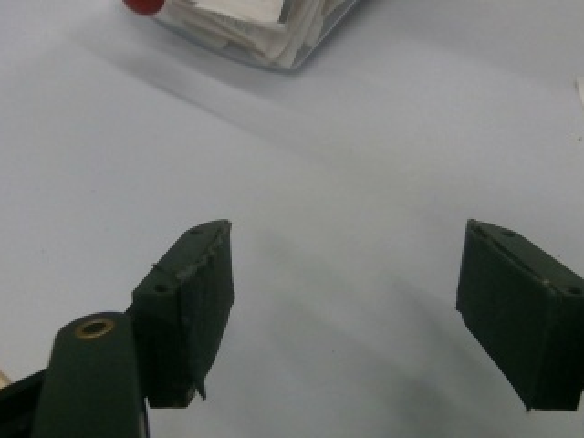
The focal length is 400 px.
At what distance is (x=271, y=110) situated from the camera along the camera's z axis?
0.16 meters

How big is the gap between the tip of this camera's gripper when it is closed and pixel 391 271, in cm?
2.4

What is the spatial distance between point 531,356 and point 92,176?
0.495 feet

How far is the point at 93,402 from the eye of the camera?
0.05 meters

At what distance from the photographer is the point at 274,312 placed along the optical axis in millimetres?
121

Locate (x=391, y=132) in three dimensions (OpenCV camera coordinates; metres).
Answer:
(0.039, -0.034, 0.153)

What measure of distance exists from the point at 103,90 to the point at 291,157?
94 mm

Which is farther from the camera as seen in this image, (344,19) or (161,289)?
(344,19)

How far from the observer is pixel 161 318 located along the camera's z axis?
6.8cm

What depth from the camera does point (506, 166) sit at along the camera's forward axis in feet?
0.46

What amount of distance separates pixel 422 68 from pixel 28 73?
0.588ft

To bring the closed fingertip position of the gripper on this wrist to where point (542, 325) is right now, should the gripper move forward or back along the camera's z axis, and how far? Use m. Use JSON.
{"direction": "back", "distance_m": 0.046}

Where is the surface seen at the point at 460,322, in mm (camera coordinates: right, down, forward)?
(50, 31, 115)

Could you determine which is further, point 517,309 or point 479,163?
point 479,163

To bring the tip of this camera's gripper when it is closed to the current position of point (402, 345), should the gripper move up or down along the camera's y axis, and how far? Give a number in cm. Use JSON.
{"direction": "down", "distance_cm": 3.0}

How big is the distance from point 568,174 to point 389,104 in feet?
0.23

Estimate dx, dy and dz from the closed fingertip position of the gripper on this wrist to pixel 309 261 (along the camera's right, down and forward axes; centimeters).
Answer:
(-0.8, 0.7, 1.6)

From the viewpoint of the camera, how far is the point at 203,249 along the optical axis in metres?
0.08

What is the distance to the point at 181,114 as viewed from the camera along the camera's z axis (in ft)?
0.55

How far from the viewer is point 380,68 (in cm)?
17.2

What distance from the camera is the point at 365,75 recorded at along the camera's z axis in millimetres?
170

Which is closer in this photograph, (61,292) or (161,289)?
(161,289)

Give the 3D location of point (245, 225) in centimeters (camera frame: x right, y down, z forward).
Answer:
(-1.6, 0.2, 13.7)

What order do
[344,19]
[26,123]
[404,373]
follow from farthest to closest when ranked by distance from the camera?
1. [344,19]
2. [26,123]
3. [404,373]

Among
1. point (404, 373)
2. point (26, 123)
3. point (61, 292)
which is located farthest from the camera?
point (26, 123)

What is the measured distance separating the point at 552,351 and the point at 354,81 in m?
0.13

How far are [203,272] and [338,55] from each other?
13.6 centimetres
